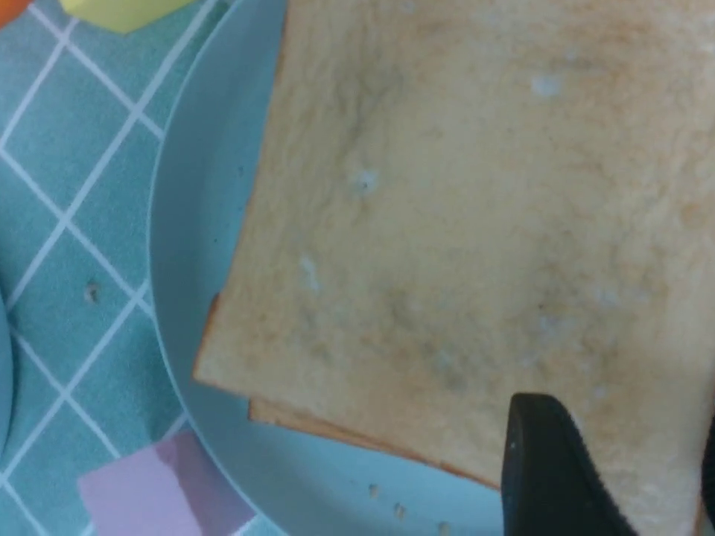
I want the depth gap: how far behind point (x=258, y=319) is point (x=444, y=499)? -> ~3 centimetres
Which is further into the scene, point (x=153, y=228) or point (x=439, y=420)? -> point (x=153, y=228)
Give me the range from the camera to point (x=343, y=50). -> ~16 centimetres
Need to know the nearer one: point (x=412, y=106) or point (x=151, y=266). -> point (x=412, y=106)
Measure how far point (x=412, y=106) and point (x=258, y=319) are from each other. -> ~6 centimetres
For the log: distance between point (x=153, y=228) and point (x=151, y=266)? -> ~1 centimetre
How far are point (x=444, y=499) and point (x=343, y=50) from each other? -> ~13 centimetres
